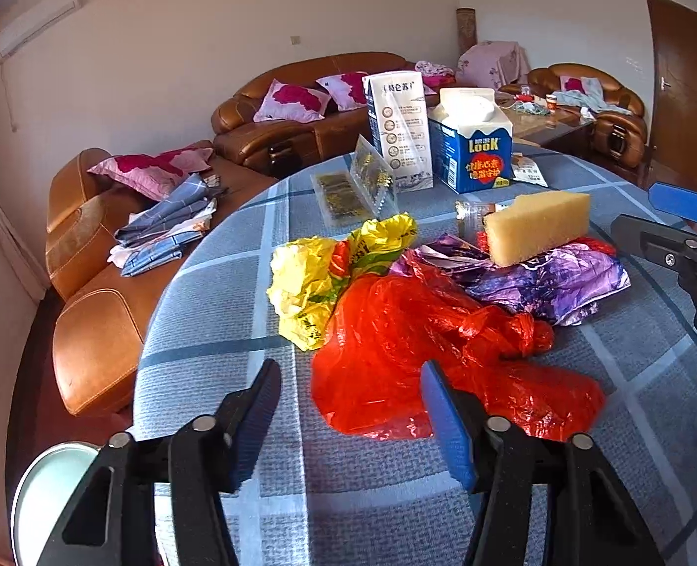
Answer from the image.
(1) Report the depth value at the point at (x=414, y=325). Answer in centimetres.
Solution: 14.2 centimetres
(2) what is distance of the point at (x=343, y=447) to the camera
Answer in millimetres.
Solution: 129 millimetres
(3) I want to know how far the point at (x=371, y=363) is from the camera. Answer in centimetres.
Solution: 12.7 centimetres
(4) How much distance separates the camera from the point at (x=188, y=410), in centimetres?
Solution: 14.9 centimetres
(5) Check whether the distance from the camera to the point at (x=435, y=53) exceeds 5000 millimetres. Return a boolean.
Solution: False
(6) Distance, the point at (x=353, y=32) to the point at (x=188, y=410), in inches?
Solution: 129.0 inches
